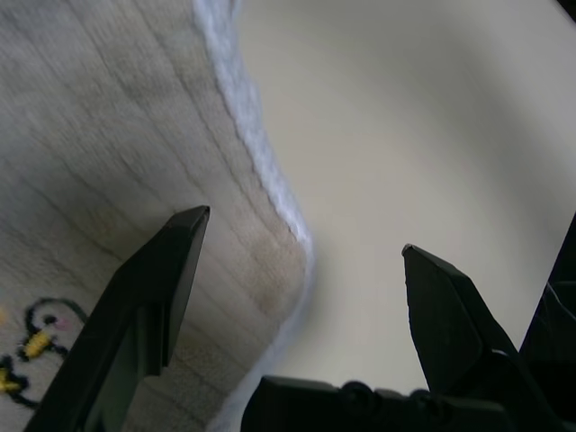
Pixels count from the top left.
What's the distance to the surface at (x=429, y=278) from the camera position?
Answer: 4.2 inches
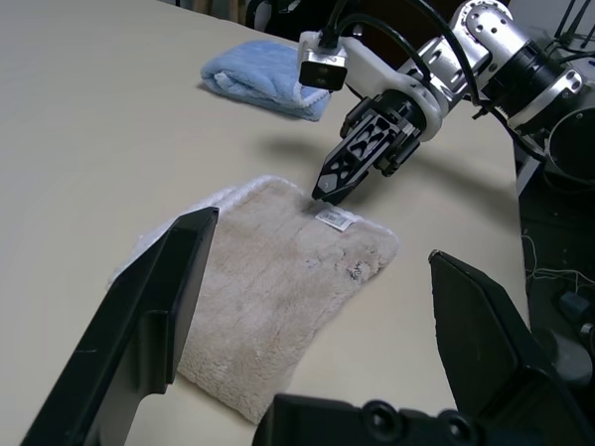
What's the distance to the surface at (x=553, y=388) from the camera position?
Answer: 2.9 inches
